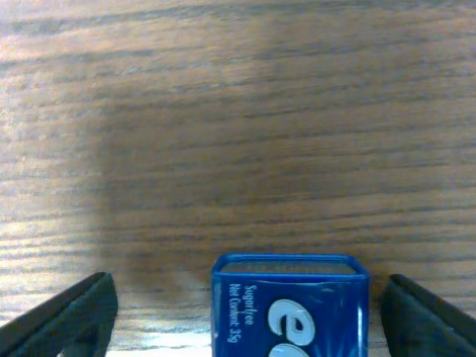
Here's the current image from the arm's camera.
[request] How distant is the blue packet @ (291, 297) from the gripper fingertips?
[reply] 21mm.
